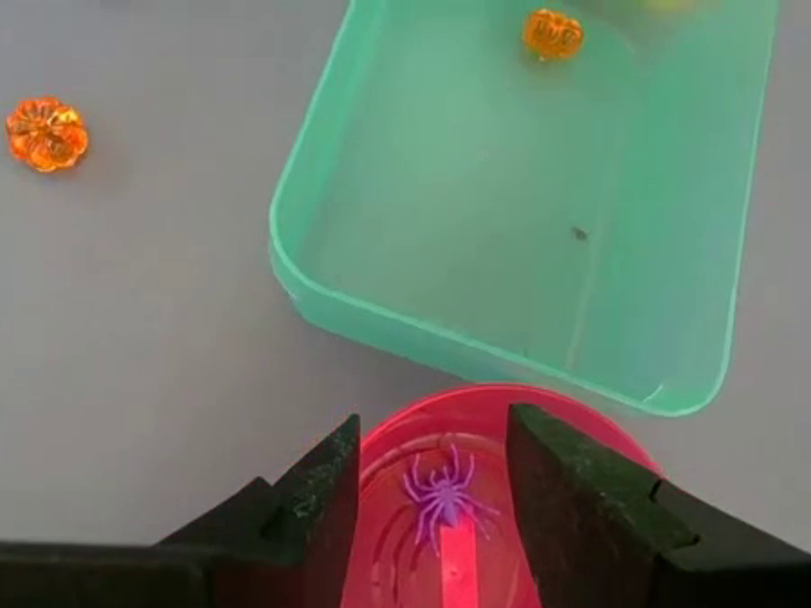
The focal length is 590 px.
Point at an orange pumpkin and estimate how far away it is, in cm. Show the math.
Position in the image: (554, 35)
Edges: (523, 34), (583, 34)
Span in the image = 583 - 523 = 60 px
Real span ≈ 2.4 cm
Distance from the camera = focal length * real span / span in the image = 590 * 2.4 / 60 = 23.6 cm
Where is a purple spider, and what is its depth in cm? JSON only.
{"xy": [442, 498], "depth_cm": 19.4}
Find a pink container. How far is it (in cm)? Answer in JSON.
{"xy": [455, 601], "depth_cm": 19.2}
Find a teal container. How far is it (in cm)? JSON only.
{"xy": [510, 201], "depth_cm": 22.9}
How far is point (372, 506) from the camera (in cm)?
19.0
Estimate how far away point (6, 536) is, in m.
0.172
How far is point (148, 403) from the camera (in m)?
0.187
